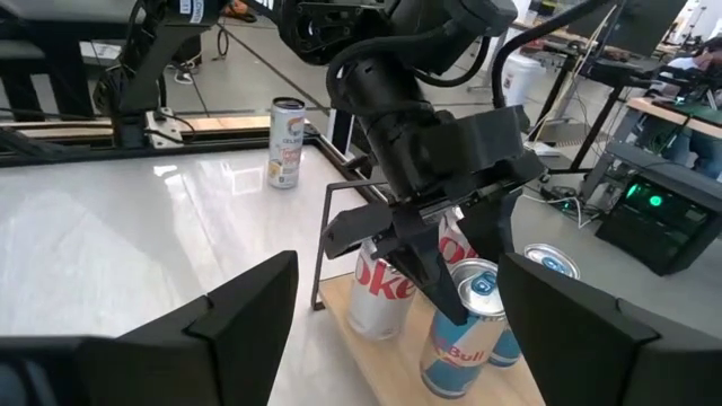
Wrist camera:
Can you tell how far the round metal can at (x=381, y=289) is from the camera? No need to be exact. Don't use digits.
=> three hundred forty-eight millimetres
